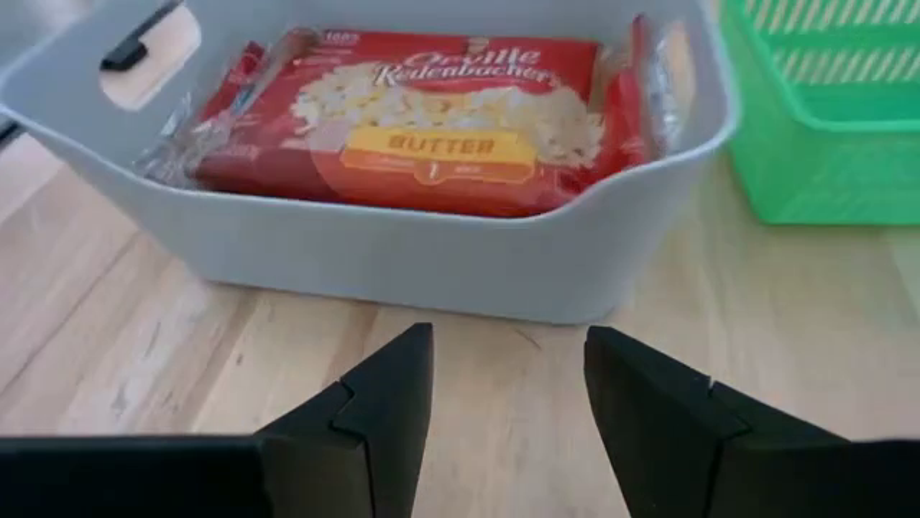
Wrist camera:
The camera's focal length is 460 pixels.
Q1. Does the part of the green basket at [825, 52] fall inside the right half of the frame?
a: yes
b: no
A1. a

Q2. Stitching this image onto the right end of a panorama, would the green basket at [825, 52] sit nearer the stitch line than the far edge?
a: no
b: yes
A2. a

